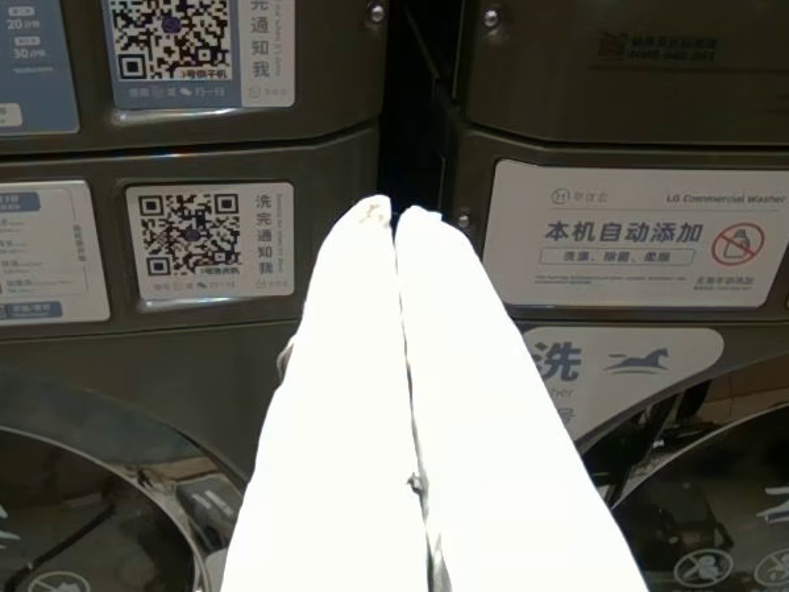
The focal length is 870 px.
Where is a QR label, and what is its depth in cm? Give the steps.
Pixel: (211, 231)
Endpoints: (134, 247), (292, 239)
Apparent span = sqrt((292 - 134)**2 + (247 - 239)**2) = 158 px
True span ~ 10.0 cm
Depth = focal length * true span / apparent span = 870 * 10.0 / 158 = 55.1 cm
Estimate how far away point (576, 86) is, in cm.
49.3
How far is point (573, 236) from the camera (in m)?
0.557
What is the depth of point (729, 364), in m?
0.624
